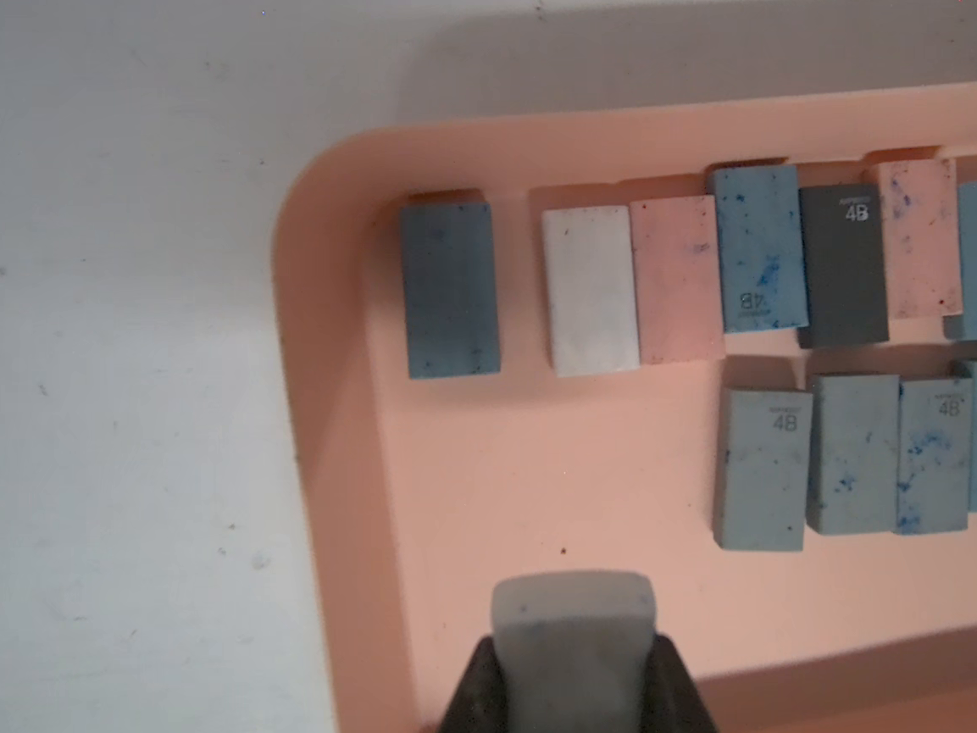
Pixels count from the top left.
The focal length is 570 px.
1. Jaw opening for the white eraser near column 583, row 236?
2.5 cm
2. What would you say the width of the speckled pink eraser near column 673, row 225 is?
2.4 cm
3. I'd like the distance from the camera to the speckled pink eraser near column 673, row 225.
16.2 cm
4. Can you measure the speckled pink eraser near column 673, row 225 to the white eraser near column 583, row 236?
2.6 cm
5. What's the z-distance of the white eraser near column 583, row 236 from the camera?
16.0 cm
